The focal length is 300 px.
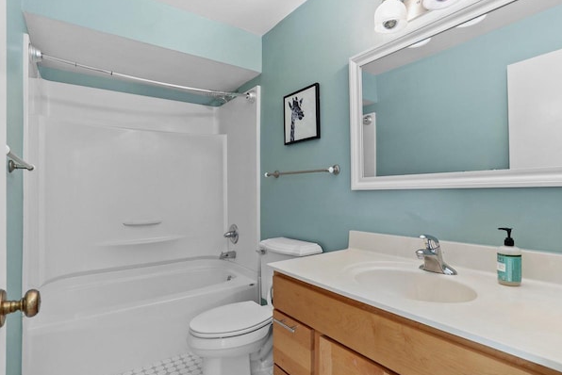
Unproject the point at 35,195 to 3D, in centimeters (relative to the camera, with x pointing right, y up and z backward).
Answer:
(-159, -5, -196)

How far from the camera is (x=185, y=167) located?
8.77 feet

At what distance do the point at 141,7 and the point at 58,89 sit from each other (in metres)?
1.04

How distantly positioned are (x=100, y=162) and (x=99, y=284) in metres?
0.92

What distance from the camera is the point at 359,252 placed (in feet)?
4.69

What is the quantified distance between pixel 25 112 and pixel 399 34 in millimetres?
1945

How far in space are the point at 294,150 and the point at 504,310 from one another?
1.41 meters

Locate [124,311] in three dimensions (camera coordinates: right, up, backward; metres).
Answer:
(-0.90, -0.71, -1.72)

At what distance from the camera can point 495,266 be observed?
1015 mm

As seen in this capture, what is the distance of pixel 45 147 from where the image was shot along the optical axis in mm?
2111

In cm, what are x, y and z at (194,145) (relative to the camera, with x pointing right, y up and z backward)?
(-78, 38, -271)

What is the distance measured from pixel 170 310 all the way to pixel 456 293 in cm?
159

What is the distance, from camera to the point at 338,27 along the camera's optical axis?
1623 mm

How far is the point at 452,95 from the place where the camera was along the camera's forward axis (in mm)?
1178

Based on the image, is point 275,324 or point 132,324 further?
point 132,324

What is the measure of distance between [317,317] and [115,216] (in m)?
1.99

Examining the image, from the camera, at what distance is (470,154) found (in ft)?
3.64

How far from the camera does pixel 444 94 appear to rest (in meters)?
1.20

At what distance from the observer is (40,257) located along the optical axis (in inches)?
80.5

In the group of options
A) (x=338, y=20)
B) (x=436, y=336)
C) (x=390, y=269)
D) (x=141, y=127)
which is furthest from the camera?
(x=141, y=127)

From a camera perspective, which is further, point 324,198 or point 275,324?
point 324,198

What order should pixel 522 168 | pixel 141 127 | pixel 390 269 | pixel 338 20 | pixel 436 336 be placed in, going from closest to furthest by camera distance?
pixel 436 336
pixel 522 168
pixel 390 269
pixel 338 20
pixel 141 127

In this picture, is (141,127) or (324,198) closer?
(324,198)
